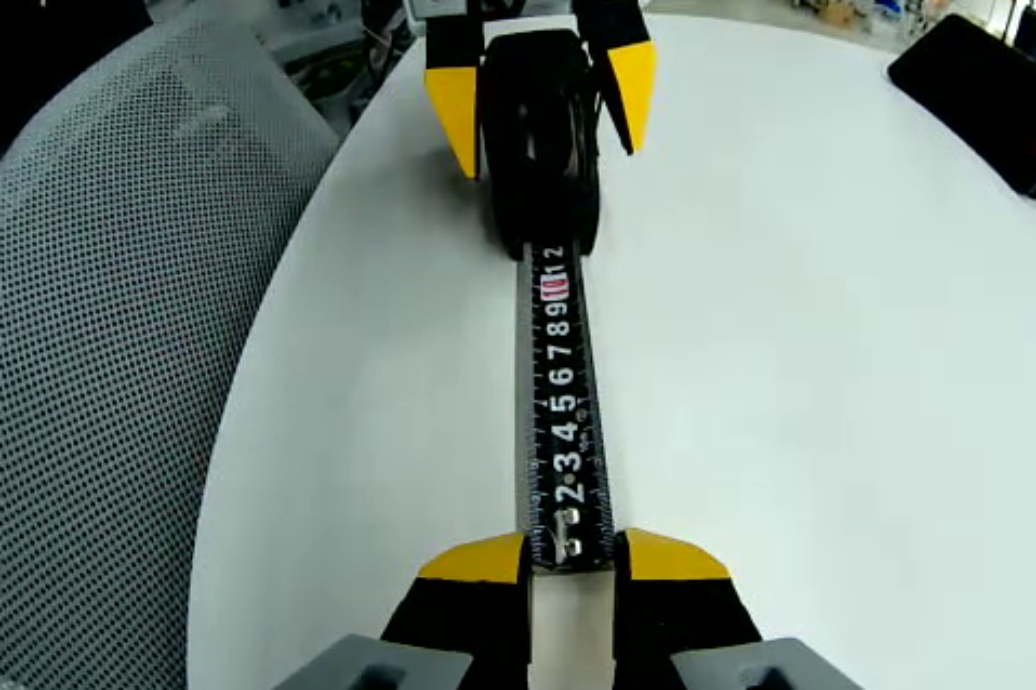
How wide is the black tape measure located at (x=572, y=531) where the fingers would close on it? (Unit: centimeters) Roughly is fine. 2 centimeters.
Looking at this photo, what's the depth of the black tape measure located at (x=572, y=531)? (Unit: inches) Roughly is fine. 5 inches.
